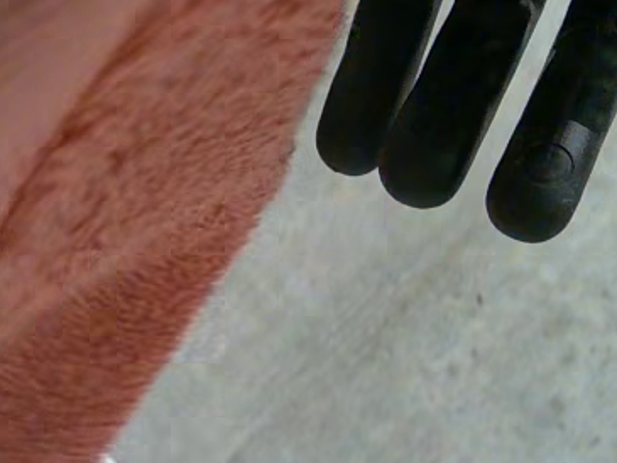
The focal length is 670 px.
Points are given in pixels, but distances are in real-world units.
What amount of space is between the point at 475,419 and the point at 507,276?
15.0 cm

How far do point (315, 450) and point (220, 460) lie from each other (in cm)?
11.0

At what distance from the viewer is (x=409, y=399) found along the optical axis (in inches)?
27.19

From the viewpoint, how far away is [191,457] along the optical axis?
29.53 inches

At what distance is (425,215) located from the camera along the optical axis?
74.0cm

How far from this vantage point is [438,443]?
0.669 metres

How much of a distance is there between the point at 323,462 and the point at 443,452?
12.7 centimetres

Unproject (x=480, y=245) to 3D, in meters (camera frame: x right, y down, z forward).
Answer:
(0.185, 0.015, 0.710)

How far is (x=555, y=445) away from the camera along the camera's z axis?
63.4 centimetres

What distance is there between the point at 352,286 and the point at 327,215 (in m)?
0.091

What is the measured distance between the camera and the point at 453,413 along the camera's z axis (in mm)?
673

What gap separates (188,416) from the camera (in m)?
0.765

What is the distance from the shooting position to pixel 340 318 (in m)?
0.739

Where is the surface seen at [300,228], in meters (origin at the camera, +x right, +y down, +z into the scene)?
(-0.009, -0.003, 0.784)

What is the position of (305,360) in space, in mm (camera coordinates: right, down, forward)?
(-3, 143, 739)

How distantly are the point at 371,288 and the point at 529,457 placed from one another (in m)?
0.234

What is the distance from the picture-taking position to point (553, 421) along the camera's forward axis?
64.0cm
